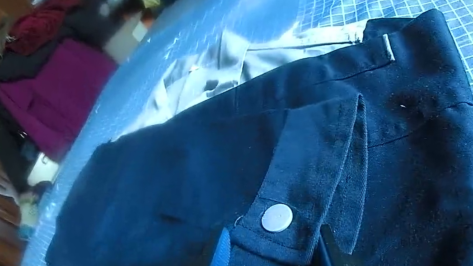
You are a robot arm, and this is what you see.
The nearer to the camera, of the shorts and the silver snap button, is the silver snap button.
Side to side, the width of the silver snap button is about 0.7 in.
From the silver snap button at pixel (x=277, y=218) to the shorts at pixel (x=194, y=173) it is 3.4 in.
